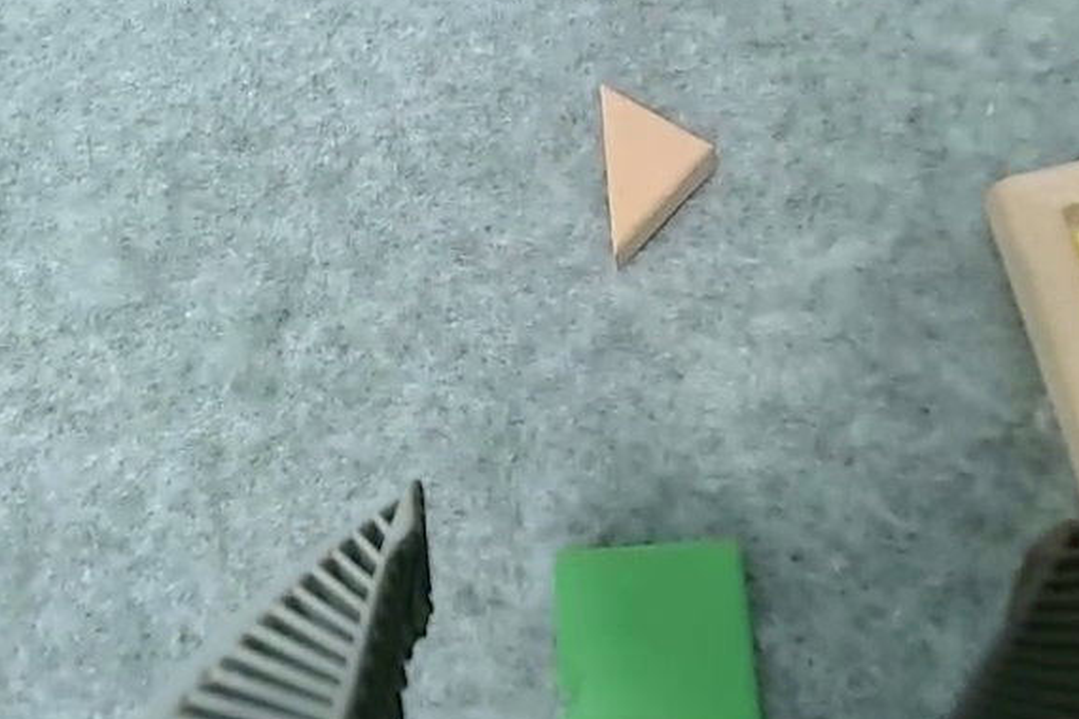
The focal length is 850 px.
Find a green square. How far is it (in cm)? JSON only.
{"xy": [657, 644], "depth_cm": 15.4}
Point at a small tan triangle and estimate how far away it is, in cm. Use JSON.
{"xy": [646, 169], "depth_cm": 19.0}
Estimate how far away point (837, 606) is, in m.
0.16
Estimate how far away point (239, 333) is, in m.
0.21
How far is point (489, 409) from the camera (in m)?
0.19
